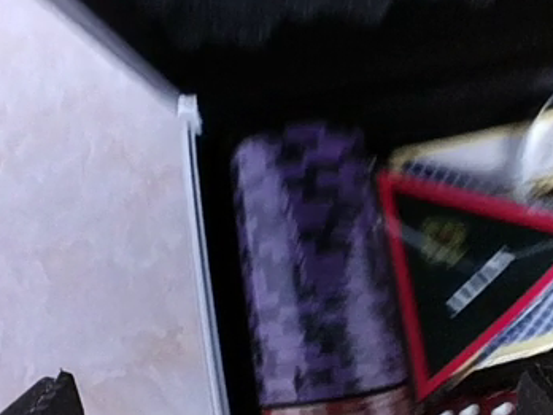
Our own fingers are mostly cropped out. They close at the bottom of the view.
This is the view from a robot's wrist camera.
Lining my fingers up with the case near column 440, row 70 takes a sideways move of 0.042 meters right.
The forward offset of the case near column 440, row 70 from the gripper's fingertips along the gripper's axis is 0.084 meters.
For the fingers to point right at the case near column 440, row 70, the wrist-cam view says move up.
